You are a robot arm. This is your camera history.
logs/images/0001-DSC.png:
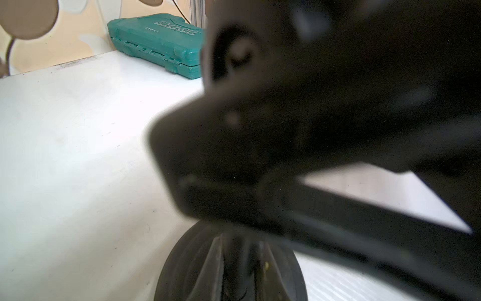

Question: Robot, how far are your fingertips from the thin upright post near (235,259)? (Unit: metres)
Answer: 0.025

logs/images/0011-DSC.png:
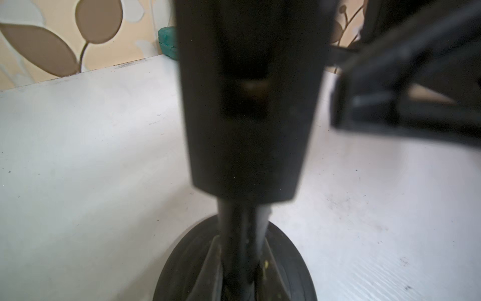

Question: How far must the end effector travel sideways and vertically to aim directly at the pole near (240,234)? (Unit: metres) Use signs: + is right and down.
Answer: +0.000, -0.044

